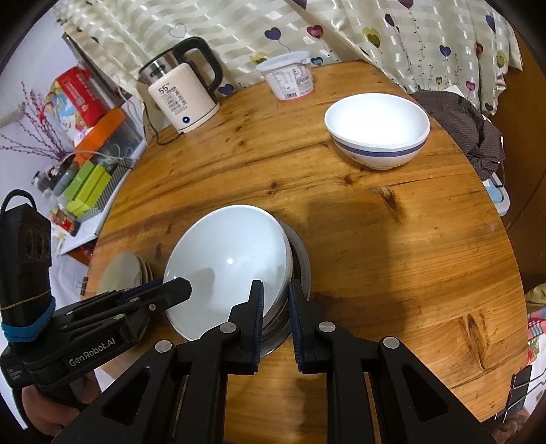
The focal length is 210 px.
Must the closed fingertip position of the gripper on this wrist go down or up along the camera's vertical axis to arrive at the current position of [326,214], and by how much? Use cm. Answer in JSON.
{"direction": "up", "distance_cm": 5.4}

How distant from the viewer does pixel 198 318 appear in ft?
0.493

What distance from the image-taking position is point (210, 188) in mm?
305

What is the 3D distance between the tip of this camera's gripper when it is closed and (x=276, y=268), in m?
0.023

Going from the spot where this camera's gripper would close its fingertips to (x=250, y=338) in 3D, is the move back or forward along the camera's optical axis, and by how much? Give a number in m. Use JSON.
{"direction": "back", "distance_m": 0.056}

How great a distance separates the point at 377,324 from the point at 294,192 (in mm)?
164

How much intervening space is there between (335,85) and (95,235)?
0.762m

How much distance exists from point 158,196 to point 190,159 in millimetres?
101

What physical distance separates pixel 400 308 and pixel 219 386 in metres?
0.146

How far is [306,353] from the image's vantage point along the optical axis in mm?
69

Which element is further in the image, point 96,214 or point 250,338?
point 96,214

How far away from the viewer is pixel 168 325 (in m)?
0.209

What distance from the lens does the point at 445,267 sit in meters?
0.133

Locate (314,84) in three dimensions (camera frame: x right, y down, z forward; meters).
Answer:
(0.096, -0.337, 0.387)

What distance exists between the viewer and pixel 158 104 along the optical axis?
0.422m

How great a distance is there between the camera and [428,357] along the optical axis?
10.6 cm

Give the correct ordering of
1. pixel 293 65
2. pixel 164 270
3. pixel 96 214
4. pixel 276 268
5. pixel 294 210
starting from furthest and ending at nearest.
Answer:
pixel 96 214 → pixel 293 65 → pixel 164 270 → pixel 294 210 → pixel 276 268

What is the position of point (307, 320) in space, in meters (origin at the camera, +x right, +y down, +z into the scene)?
(0.015, 0.038, 0.083)

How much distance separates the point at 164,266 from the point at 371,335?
25.8 centimetres

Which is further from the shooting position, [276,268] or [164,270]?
[164,270]

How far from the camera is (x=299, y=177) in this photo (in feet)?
0.806

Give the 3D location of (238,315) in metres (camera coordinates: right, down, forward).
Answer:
(-0.015, 0.037, 0.088)

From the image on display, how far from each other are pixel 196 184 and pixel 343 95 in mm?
318

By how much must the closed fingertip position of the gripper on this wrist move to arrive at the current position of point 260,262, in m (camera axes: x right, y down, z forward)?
(-0.011, -0.013, 0.035)

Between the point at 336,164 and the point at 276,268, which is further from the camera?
the point at 336,164

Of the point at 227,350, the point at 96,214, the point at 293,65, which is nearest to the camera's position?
the point at 227,350

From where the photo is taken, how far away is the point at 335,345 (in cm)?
6.6
